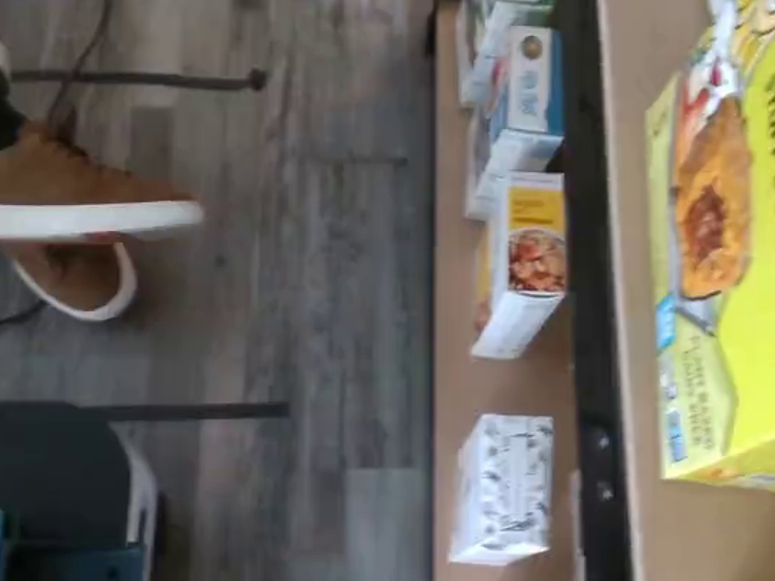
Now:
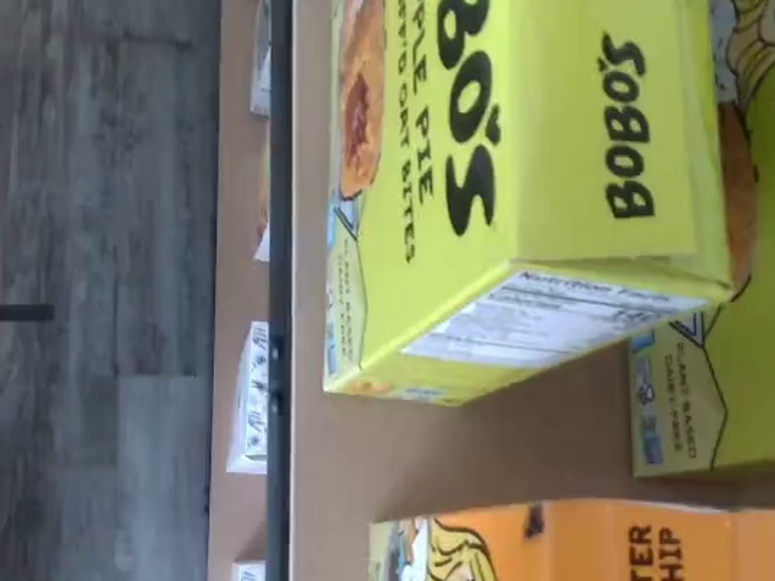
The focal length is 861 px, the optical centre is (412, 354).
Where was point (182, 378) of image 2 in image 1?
[403, 470]
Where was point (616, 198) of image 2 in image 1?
out of view
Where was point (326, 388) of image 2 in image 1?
[667, 475]
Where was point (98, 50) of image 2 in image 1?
[326, 173]
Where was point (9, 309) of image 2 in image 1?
[251, 407]
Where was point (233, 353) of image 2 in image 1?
[453, 446]
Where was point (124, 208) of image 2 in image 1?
[349, 312]
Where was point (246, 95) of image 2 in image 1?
[460, 203]
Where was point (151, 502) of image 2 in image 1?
out of view
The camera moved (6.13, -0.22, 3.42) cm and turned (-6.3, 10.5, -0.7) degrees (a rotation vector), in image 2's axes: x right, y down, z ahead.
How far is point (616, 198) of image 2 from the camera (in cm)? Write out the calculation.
Match in image 1: out of view, so can't triangulate
Estimated depth ≈ 16.0 cm
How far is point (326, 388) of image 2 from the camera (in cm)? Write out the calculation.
Match in image 1: (667, 475)
Lens distortion: small
Without the rotation = (667, 475) rotated by (6.3, -10.5, 0.7) degrees = (500, 379)
Shift in x = 500 − 326 = 174 px
Pixels from centre = 500 − 412 = 88 px
Depth = (focal length × move right − pixels from centre × move ahead) / shift = (861 × 6.13 − 88 × 3.42) / 174 = (5277.93 − 300.96) / 174 = 4976.97 / 174 = 28.6 cm
